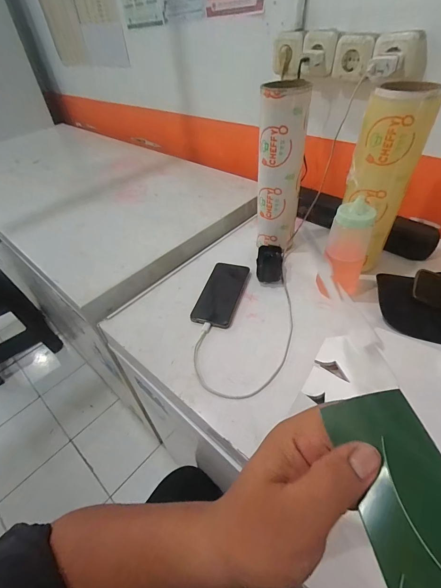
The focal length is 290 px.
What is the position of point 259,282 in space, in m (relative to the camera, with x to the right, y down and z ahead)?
(0.078, -0.022, 0.588)

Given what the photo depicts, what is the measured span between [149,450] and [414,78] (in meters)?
1.383

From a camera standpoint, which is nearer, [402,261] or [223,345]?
[223,345]

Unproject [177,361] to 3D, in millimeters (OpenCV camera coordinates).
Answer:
(-73, 113, 483)

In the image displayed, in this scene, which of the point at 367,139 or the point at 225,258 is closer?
the point at 367,139

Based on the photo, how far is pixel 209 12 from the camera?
2.682 ft

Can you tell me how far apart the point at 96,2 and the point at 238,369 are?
4.595 feet

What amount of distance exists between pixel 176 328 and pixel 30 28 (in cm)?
174.1

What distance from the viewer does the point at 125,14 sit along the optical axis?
1.012 metres

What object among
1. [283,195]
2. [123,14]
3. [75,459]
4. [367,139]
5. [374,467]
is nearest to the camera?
[374,467]

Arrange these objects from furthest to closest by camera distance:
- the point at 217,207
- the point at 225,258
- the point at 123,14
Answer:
the point at 123,14, the point at 217,207, the point at 225,258

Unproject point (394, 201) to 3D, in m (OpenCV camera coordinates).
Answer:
(0.301, -0.160, 0.505)

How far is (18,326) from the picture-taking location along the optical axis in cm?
172.5

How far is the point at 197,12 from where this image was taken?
2.774 feet

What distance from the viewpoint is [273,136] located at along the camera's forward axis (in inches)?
19.81

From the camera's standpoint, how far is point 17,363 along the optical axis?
1.499 meters

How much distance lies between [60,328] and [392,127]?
1.700 metres

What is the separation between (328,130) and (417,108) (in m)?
0.406

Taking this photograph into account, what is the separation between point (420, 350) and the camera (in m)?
0.440

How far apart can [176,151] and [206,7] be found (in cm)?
43.6

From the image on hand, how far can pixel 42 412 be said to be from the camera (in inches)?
51.84

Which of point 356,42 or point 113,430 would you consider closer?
point 356,42

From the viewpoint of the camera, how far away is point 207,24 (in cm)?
84.8
